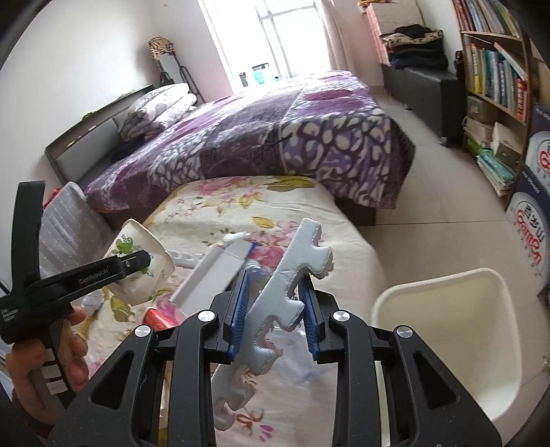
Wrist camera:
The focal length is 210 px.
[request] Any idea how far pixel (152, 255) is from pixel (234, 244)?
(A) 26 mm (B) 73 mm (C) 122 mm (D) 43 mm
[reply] C
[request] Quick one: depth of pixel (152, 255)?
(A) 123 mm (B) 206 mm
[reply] B
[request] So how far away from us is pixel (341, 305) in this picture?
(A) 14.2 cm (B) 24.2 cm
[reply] B
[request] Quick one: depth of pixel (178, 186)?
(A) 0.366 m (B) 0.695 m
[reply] B
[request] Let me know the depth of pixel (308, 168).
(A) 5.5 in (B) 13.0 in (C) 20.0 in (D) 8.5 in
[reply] C
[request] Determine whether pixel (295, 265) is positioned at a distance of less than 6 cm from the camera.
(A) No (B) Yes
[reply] A
